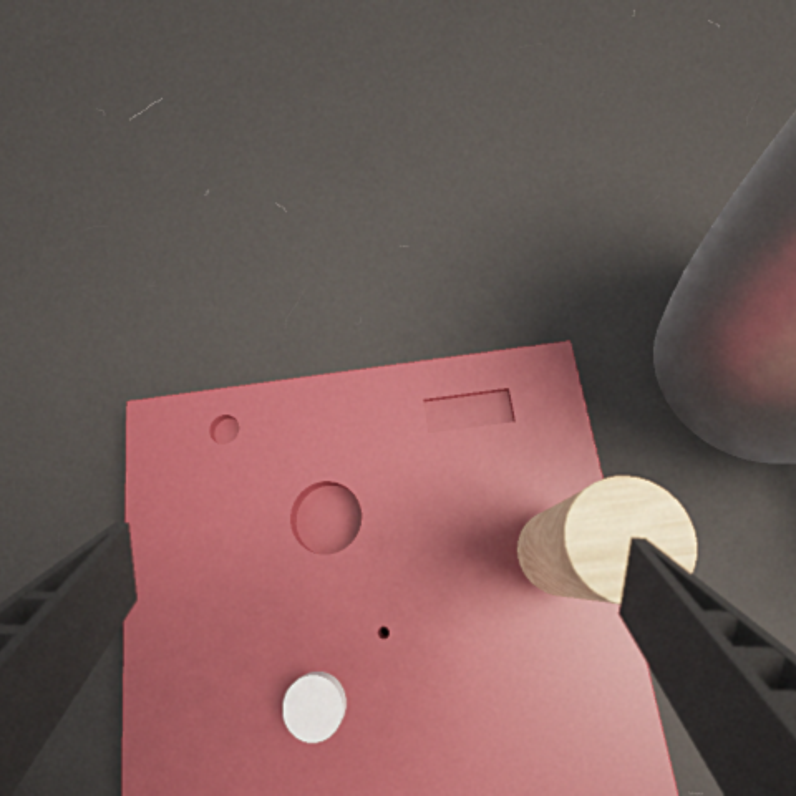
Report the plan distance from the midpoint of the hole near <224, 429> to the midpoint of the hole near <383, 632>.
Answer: 9.0 centimeters
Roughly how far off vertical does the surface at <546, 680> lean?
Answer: 90 deg
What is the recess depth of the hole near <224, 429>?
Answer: 0.6 centimeters
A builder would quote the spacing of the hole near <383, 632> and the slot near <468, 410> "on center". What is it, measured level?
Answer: 8.0 centimeters
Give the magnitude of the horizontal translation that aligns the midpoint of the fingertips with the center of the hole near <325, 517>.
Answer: 3.1 centimeters
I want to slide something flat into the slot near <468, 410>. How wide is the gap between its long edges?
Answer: 1.3 centimeters
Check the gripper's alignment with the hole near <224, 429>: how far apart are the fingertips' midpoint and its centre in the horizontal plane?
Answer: 8.1 centimeters
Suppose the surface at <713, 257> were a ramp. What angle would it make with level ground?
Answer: 87 deg
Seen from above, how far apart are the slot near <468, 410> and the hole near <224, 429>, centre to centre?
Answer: 8.9 centimeters
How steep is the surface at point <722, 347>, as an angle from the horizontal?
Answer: 86 deg
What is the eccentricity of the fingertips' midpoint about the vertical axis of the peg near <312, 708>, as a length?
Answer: 4.7 centimeters
